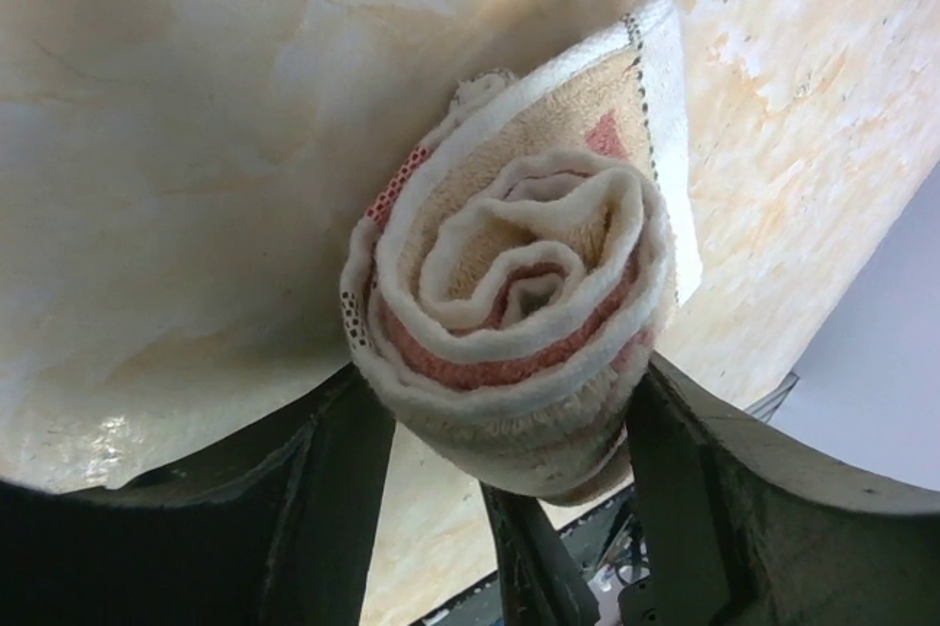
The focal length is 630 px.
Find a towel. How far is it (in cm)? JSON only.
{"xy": [523, 270], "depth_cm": 10.8}
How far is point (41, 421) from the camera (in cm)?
9.9
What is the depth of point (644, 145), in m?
0.155
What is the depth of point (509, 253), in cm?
10.8
